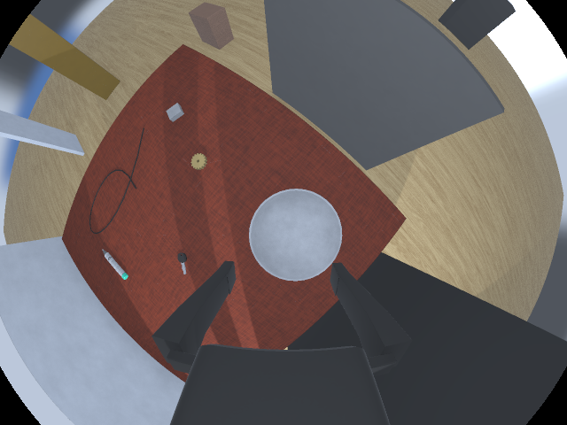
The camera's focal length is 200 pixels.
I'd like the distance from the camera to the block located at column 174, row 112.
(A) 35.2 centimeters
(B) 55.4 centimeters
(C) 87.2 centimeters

(A) 35.2 centimeters

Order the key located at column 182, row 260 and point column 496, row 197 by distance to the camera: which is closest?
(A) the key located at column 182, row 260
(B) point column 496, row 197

(A) the key located at column 182, row 260

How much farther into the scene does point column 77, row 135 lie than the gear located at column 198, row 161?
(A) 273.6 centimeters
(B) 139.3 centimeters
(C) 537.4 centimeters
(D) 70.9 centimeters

(D) 70.9 centimeters

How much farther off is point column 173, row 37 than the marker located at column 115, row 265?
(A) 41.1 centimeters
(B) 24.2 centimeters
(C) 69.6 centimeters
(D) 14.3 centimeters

(C) 69.6 centimeters

